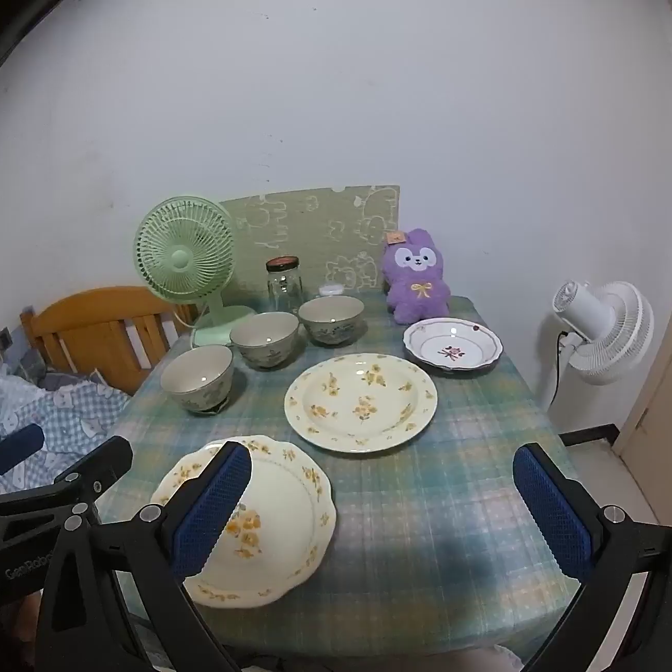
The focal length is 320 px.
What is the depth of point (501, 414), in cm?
43.5
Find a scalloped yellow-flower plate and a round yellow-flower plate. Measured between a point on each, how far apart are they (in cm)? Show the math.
Scalloped yellow-flower plate: at (275, 522), depth ≈ 28.9 cm
Round yellow-flower plate: at (361, 401), depth ≈ 46.0 cm
Difference across the image ≈ 13.6 cm
Depth difference = 46.0 − 28.9 = 17.1 cm
Distance = √(difference across the image² + depth difference²) = √(13.6² + 17.1²) = 21.8 cm
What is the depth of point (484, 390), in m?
0.482
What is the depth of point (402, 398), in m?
0.451
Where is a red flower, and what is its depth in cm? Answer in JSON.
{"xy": [452, 345], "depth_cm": 58.7}
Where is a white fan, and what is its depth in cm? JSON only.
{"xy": [604, 331], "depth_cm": 65.2}
